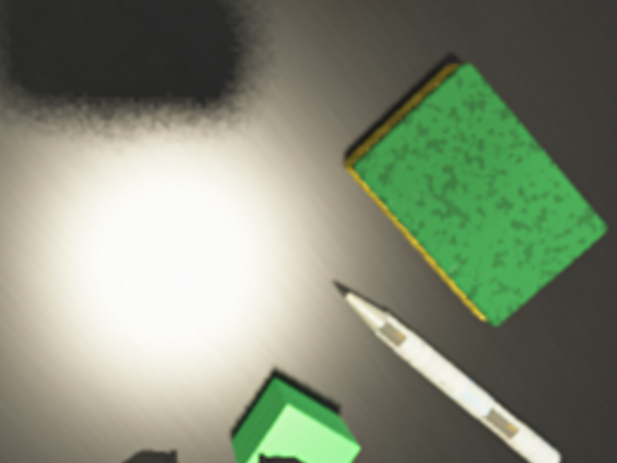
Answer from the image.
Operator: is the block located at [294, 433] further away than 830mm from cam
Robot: no
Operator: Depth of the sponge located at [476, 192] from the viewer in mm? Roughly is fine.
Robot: about 421mm
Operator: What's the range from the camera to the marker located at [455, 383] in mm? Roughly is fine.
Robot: about 446mm
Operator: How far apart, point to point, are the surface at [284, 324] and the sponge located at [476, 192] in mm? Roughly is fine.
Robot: about 108mm
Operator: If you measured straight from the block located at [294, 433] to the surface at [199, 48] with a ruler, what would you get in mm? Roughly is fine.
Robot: about 183mm
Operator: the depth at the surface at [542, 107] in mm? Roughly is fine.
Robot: about 446mm
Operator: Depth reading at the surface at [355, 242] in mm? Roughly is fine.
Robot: about 439mm
